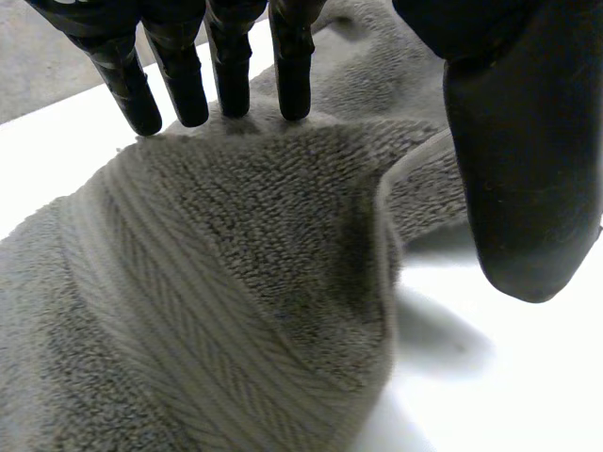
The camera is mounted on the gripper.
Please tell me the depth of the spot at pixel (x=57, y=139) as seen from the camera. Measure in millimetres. approximately 485 millimetres
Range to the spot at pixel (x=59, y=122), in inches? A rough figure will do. approximately 21 inches
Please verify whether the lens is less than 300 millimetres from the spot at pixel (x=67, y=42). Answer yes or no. no
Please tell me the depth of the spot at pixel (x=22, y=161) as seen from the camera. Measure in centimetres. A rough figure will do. approximately 45 centimetres
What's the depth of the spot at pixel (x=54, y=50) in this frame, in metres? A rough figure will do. approximately 0.59 metres
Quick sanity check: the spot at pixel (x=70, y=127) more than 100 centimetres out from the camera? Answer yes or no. no
